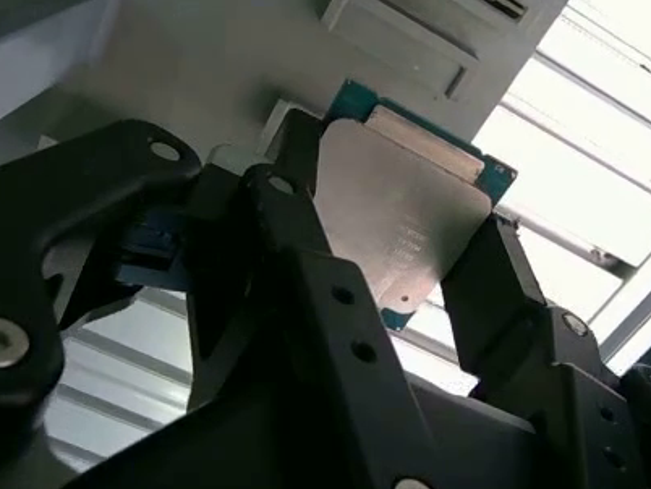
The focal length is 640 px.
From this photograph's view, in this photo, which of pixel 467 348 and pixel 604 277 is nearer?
pixel 467 348

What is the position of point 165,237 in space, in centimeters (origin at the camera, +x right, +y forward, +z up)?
(-2.5, 10.3, 0.1)

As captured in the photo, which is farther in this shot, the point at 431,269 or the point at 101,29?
the point at 101,29

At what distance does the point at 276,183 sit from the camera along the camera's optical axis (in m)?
0.11

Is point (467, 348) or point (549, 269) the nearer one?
point (467, 348)

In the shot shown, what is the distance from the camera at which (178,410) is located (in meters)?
0.34

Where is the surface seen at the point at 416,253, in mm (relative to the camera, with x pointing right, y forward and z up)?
(21, 148, -2)

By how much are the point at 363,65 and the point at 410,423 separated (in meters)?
0.18

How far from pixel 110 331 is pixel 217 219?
0.23 m

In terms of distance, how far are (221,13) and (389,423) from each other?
0.642 ft

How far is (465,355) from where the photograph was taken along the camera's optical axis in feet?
0.43

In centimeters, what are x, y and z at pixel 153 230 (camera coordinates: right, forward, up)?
(-2.7, 10.2, 0.2)

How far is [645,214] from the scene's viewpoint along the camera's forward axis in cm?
27.2

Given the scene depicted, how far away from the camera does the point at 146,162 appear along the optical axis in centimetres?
10.0

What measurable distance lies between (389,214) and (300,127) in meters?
0.03

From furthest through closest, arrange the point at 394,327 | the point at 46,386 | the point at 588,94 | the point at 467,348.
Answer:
the point at 588,94, the point at 394,327, the point at 467,348, the point at 46,386

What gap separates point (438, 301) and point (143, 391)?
15.7 centimetres

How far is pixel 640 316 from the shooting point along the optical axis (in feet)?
0.97

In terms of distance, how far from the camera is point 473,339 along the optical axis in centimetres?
13.3

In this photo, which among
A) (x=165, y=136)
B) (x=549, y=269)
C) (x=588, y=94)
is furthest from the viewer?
(x=549, y=269)

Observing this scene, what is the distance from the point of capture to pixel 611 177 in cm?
26.4

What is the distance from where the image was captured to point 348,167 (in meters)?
0.14

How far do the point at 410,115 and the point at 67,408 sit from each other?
0.916 ft
